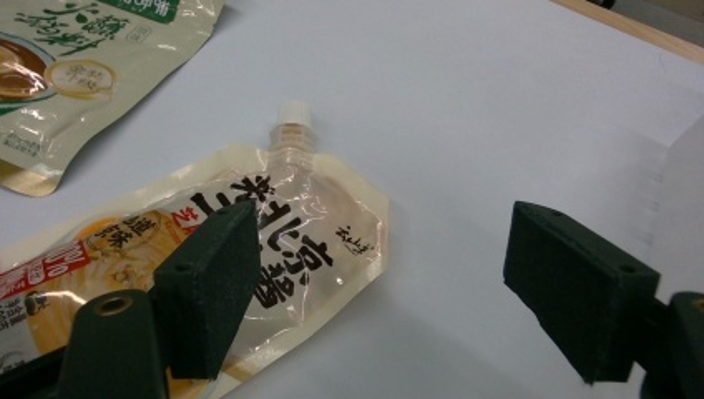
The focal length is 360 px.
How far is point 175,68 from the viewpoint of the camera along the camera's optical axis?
205 millimetres

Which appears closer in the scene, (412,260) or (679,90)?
(412,260)

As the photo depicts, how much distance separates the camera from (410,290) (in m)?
0.150

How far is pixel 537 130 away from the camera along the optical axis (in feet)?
0.715

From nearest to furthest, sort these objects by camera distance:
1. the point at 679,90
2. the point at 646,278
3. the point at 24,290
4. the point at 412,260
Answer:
the point at 646,278
the point at 24,290
the point at 412,260
the point at 679,90

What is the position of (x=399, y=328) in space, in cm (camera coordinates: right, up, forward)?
(1.9, -5.1, 14.1)

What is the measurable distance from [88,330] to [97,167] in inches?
5.31

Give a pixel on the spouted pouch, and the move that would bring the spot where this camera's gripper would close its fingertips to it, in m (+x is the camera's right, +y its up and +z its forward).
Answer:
[319,210], offset (-0.023, 0.002, 0.048)

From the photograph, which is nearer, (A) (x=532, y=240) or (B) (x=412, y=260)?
(A) (x=532, y=240)

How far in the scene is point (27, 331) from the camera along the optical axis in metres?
0.108

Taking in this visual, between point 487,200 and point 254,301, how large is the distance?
12.1cm

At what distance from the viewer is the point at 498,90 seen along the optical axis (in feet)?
0.773

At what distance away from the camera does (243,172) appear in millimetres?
172

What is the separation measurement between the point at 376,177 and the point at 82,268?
0.124 m

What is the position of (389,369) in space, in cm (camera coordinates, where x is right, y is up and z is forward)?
(1.4, -6.3, 13.2)

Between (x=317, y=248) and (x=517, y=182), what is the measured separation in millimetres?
114

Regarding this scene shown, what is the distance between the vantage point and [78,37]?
20.0 centimetres

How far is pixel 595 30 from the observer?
29.9 centimetres
